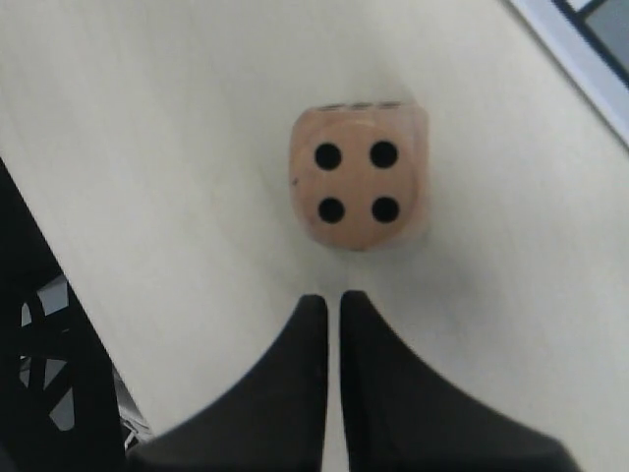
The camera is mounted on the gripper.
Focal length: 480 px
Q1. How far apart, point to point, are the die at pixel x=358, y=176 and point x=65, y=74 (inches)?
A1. 3.5 in

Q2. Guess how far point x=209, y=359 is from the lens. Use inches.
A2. 6.0 in

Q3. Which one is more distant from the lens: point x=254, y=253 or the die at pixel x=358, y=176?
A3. point x=254, y=253

